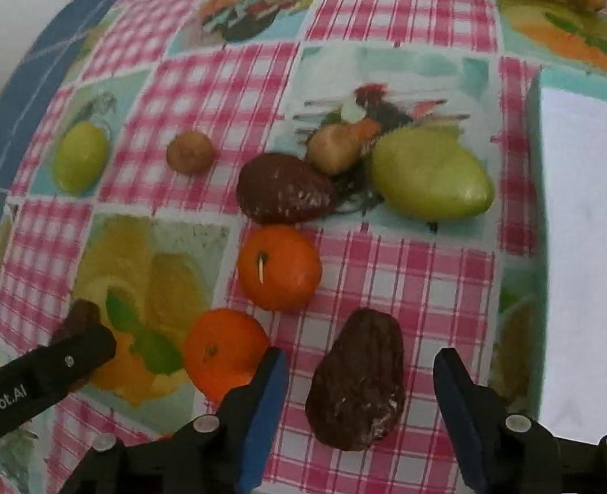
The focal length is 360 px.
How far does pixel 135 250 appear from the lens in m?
0.185

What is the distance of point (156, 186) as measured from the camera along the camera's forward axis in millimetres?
194

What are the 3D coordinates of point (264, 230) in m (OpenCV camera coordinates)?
(-0.016, -0.006, 0.140)

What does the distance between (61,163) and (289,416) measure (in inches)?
8.16

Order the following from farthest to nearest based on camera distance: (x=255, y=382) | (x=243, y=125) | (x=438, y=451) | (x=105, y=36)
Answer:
(x=105, y=36) → (x=243, y=125) → (x=438, y=451) → (x=255, y=382)

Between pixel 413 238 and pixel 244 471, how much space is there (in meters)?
0.115

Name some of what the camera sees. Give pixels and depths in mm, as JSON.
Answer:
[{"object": "green mango", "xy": [429, 177], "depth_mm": 121}]

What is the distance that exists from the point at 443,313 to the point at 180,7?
1.059 feet

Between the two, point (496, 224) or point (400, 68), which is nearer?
point (496, 224)

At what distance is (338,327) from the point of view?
0.144 m

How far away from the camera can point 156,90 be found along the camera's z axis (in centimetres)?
22.3

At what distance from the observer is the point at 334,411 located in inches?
4.22

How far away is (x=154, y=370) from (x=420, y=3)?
0.270 m

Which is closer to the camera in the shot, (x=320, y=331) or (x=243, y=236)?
(x=320, y=331)

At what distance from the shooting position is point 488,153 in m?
0.149

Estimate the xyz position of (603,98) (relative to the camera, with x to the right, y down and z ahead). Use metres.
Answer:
(0.146, -0.079, 0.118)

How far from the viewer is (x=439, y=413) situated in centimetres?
12.4

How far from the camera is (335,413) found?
0.350 ft
